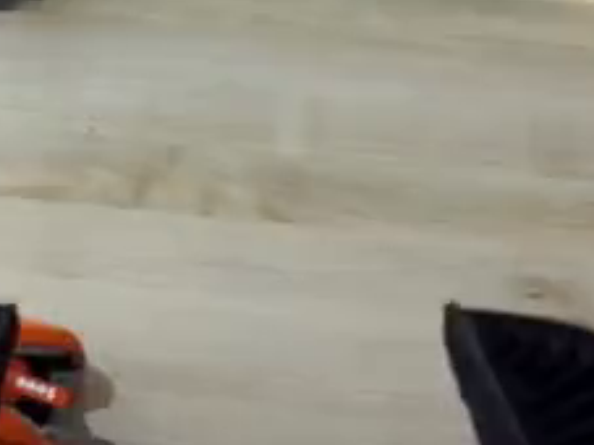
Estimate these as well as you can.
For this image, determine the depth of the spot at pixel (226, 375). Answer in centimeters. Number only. 46.9
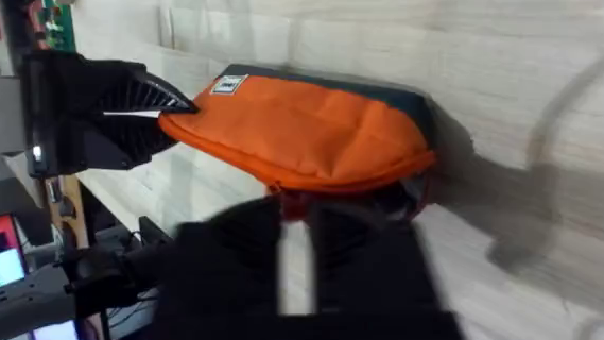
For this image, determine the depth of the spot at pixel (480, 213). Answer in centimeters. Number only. 23.9
